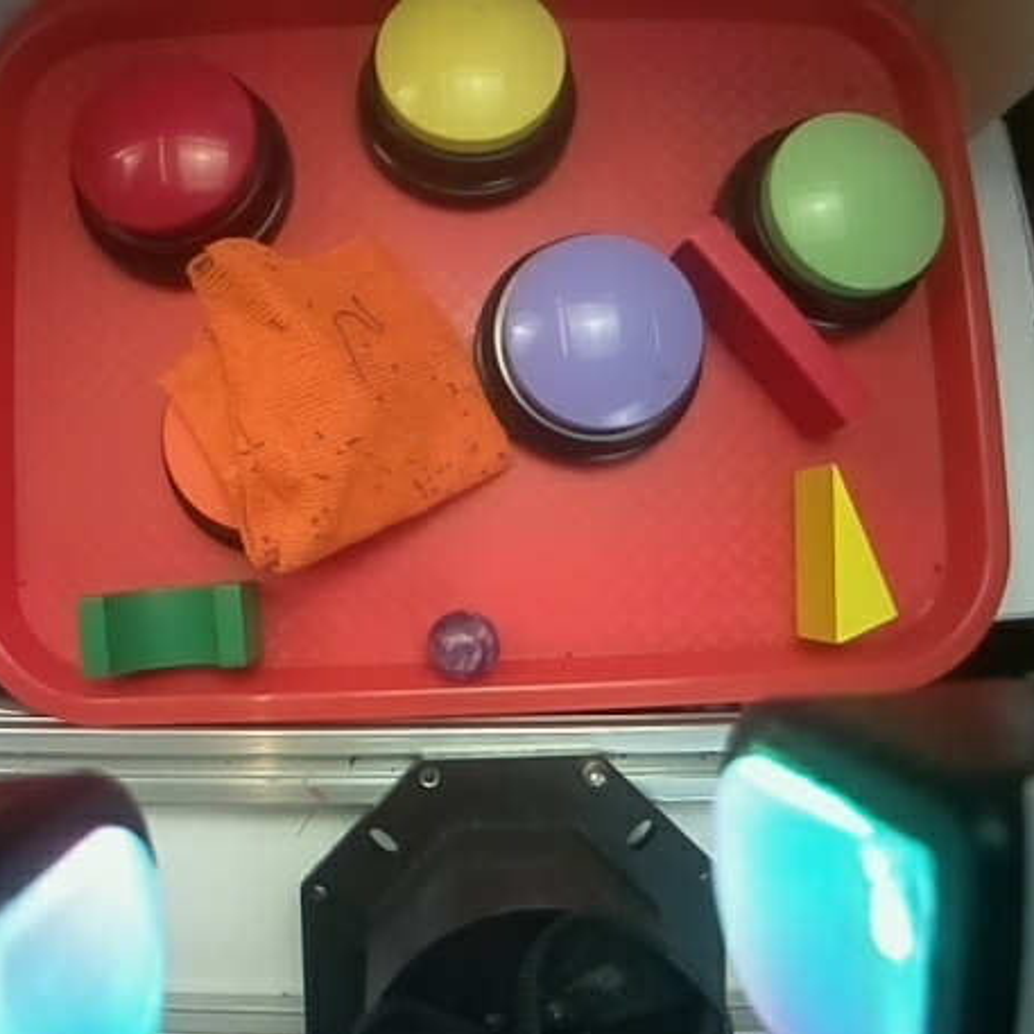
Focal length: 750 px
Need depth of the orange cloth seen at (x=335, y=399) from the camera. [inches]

9.5 in

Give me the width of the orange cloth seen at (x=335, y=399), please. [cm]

10.1 cm

